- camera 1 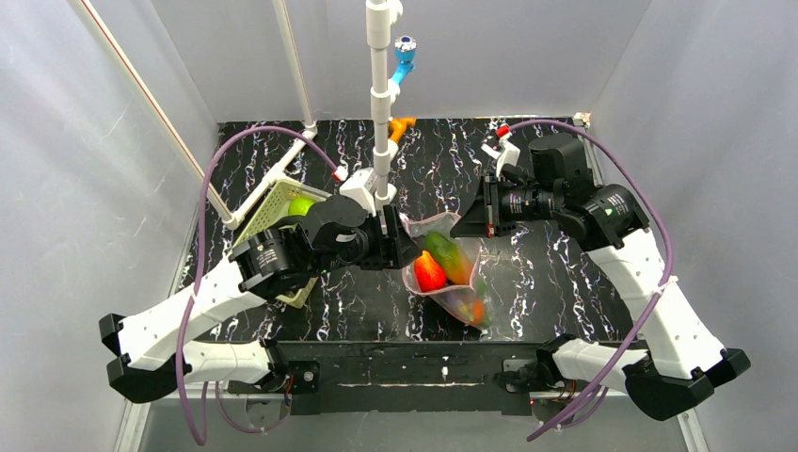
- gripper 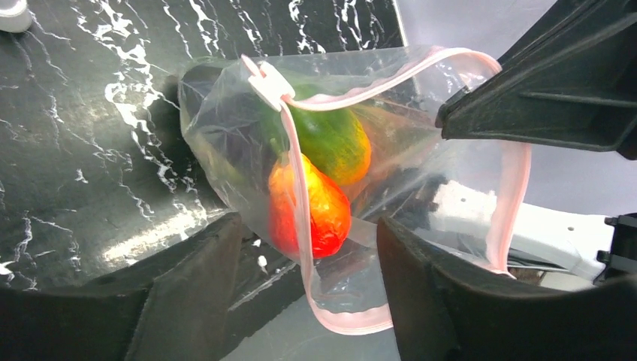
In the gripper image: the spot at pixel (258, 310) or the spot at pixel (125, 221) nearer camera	The spot at pixel (125, 221).
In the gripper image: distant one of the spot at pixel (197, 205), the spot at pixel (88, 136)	The spot at pixel (197, 205).
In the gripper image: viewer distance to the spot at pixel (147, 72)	377 millimeters.
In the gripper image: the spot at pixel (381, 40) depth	613 millimeters.
